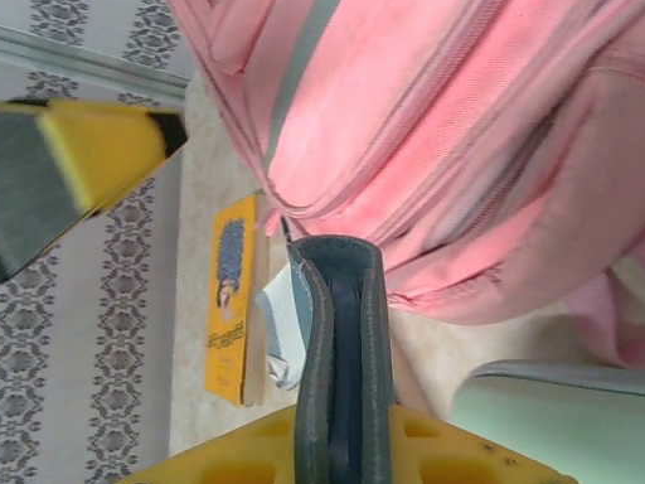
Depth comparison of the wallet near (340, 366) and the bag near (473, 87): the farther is the bag.
